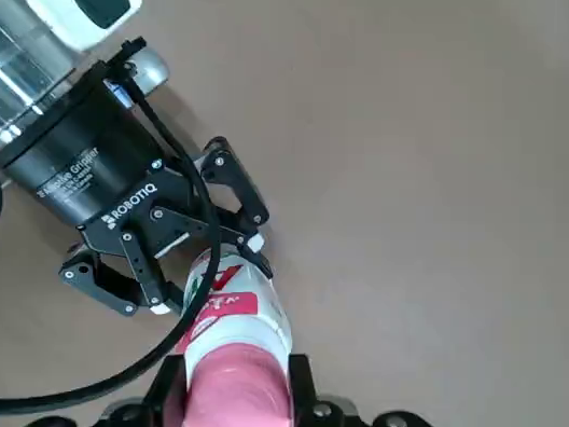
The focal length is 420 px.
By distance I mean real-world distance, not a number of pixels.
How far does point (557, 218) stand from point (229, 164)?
1.059 ft

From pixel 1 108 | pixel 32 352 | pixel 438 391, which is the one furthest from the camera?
pixel 438 391

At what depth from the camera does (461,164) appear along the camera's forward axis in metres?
0.379

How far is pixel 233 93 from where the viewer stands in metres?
0.344

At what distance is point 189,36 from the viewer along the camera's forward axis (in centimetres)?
33.7

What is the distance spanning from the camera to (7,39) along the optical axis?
179mm

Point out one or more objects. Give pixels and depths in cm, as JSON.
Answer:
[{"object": "pink cap", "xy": [235, 403], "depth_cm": 13.6}]

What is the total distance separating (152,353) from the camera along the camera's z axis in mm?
178

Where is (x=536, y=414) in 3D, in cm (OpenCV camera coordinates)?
(23.5, 18.8, 39.5)

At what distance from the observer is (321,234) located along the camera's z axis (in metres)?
0.357

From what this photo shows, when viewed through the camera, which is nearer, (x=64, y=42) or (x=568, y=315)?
(x=64, y=42)

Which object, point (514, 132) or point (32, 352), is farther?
point (514, 132)

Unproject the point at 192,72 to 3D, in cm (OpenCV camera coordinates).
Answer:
(-7.5, -11.4, 33.8)

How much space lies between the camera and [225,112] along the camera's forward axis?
1.123 feet

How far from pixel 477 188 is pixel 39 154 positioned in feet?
1.135

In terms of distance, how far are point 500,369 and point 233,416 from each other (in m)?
0.340

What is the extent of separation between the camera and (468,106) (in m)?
0.380

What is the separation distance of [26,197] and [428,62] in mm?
353
